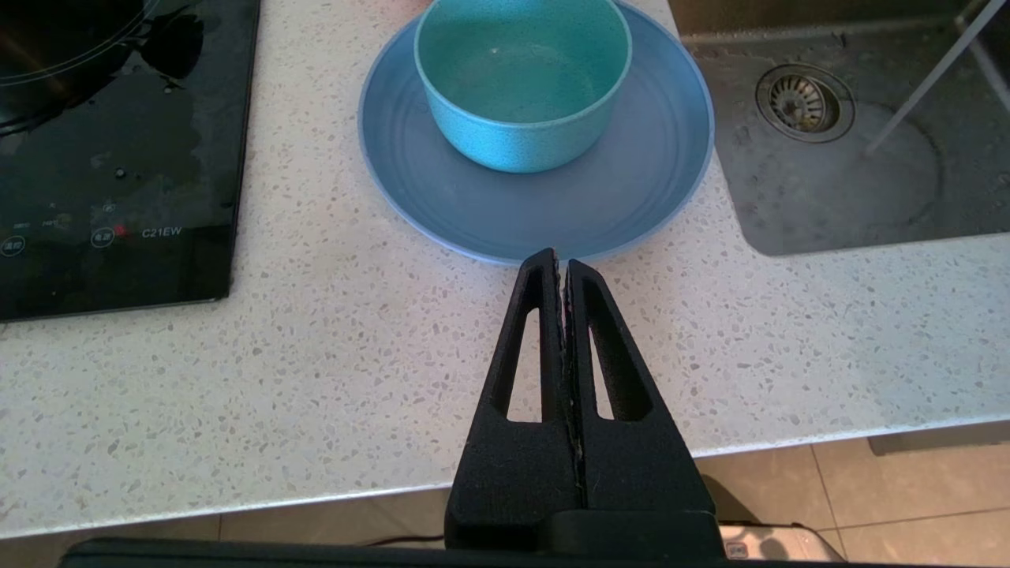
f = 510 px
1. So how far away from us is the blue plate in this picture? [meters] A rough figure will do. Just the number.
0.29
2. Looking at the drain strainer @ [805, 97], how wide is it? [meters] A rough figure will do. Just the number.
0.07
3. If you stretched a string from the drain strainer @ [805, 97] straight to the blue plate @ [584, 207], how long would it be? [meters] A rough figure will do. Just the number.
0.18
